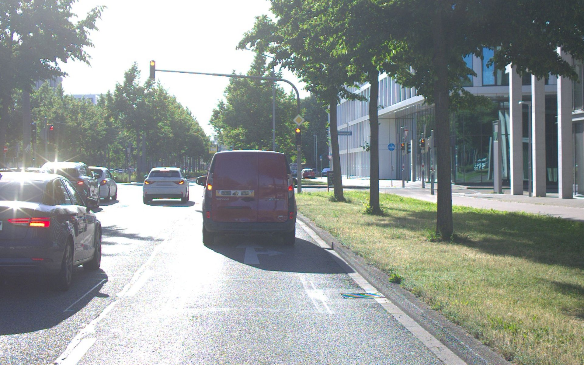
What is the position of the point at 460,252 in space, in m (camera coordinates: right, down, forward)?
(2.54, 1.10, 15.56)

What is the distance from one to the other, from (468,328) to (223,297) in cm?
352

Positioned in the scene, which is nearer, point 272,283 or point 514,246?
point 272,283

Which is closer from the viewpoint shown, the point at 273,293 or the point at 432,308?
the point at 432,308

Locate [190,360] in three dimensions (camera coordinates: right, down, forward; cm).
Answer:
(-74, 134, 776)

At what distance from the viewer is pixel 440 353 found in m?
8.32

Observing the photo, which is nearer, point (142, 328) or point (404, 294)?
point (142, 328)

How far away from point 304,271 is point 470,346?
6629mm

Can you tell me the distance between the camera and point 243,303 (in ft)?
36.1

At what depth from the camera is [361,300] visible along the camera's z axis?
11.6 metres

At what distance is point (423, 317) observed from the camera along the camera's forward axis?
10.1 metres

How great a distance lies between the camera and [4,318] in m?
9.86

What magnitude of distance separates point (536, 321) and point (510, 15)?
31.2ft

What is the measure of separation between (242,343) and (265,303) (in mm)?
2560

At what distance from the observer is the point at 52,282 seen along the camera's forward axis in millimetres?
11681

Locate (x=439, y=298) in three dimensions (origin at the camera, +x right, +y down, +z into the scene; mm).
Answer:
(1502, 1195, 10446)

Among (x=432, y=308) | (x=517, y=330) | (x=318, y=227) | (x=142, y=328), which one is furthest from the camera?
(x=318, y=227)

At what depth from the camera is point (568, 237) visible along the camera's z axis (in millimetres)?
19297

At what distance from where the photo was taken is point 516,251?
16.2m

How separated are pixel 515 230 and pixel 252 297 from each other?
426 inches

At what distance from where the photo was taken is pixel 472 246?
16.9m

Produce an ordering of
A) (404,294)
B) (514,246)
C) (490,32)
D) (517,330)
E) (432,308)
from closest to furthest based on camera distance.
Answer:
1. (517,330)
2. (432,308)
3. (404,294)
4. (514,246)
5. (490,32)

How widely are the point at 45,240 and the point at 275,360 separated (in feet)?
14.2
